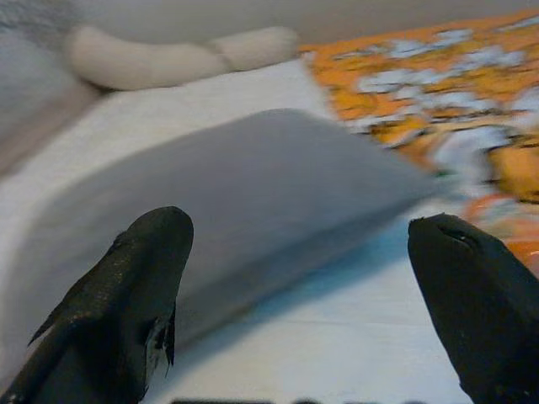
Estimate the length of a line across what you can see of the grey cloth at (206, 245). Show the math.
Physical span ≈ 19.2 cm
Edges: (152, 148), (242, 308)
Span in the image = √((242 - 152)² + (308 - 148)²) = 184 px
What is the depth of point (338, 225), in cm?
31.4
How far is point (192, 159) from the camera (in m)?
0.334
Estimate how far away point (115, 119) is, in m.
0.944
